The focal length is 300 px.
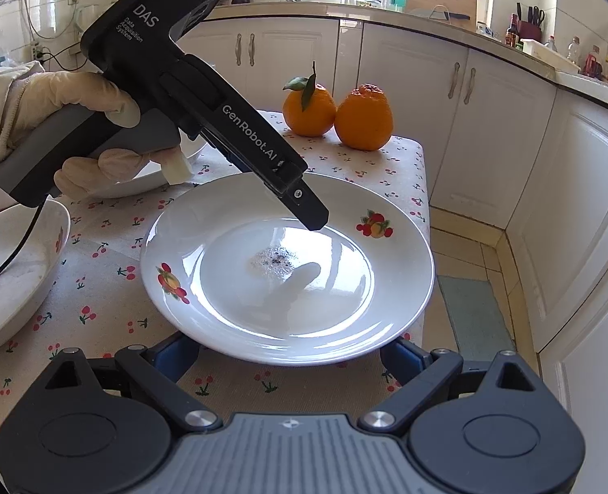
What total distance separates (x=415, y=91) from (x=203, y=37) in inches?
35.71

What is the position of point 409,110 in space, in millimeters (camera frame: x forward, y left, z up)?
(1004, -398, 512)

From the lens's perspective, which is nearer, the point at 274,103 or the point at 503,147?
the point at 503,147

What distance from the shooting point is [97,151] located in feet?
0.431

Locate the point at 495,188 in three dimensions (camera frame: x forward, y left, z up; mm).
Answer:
(1044, -783, 248)

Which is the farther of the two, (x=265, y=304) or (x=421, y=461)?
(x=265, y=304)

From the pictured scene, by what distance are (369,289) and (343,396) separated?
0.073m

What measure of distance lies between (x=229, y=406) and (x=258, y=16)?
127.2 centimetres

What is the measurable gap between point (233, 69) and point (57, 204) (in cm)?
116.1

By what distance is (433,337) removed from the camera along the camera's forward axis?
820mm

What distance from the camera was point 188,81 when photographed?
0.112m

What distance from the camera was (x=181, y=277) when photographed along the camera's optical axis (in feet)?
0.564

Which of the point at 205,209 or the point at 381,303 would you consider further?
the point at 205,209

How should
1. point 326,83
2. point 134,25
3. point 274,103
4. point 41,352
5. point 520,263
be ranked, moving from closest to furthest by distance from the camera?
point 134,25
point 41,352
point 520,263
point 326,83
point 274,103

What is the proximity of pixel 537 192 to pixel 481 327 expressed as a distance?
0.556 metres

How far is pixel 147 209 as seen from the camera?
0.254 m

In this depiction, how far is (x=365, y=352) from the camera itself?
0.115 meters

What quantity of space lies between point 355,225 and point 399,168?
17.7 cm

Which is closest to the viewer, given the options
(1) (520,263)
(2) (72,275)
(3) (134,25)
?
(3) (134,25)

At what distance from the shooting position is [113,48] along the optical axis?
9.7 cm

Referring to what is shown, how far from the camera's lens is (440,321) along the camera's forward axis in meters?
0.867

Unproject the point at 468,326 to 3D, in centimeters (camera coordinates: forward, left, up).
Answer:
(85.2, -53.5, -25.0)

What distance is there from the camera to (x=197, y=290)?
0.570 feet
